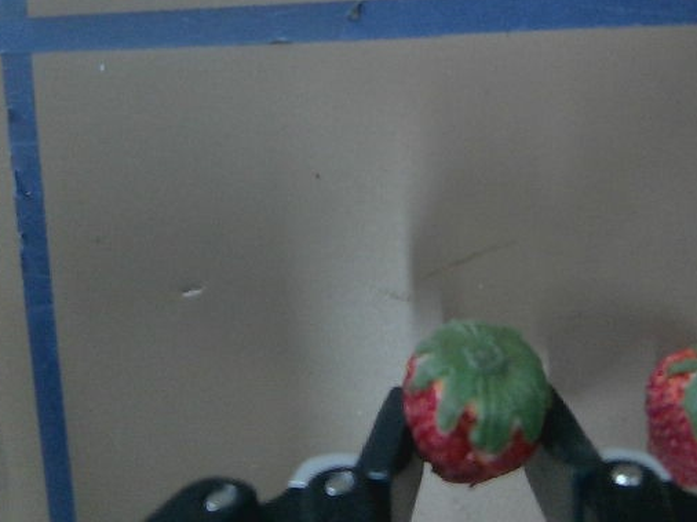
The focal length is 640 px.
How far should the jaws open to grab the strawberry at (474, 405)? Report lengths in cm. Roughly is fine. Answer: I'd put it at 3 centimetres.
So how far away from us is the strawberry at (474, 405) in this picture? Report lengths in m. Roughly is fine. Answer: That's 0.13 metres.
